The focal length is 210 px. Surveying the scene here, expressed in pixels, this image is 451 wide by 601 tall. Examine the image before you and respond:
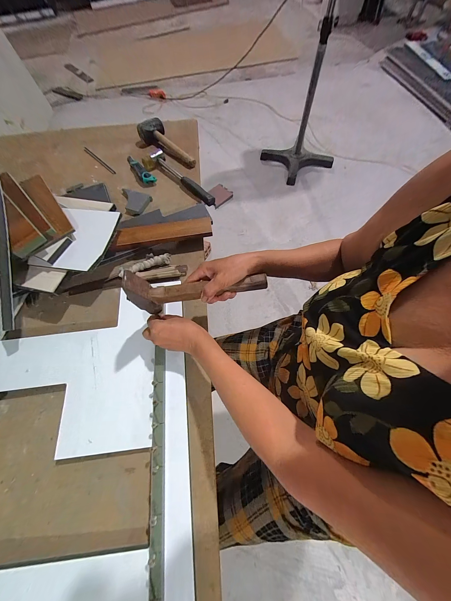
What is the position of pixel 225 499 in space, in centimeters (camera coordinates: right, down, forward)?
(0.0, 38.4, 41.2)

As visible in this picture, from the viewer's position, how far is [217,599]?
0.316 meters

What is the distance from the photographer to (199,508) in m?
0.365

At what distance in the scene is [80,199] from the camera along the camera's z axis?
0.568m

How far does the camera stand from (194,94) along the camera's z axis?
1864 mm

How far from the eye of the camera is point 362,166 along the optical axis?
137.1cm

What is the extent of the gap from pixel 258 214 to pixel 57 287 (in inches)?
44.97

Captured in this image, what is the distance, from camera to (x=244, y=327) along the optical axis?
1.039 meters

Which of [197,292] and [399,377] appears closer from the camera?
[399,377]

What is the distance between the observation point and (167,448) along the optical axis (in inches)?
14.71

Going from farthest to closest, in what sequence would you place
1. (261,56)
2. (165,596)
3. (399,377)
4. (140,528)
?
(261,56) → (140,528) → (165,596) → (399,377)

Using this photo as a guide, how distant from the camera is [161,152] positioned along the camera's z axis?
2.243ft

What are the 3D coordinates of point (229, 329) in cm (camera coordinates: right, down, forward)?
(2.0, 13.7, 102.0)

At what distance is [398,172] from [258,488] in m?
1.771

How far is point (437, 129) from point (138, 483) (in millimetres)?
2279

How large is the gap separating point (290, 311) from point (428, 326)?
0.907 metres

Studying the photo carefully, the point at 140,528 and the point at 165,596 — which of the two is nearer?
the point at 165,596

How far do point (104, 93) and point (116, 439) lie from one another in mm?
2641

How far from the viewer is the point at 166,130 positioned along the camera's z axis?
734 mm

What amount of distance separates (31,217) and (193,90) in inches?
86.83

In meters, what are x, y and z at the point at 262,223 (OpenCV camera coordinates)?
(0.222, -0.465, 1.290)

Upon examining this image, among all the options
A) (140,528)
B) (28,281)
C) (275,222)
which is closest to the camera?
(140,528)
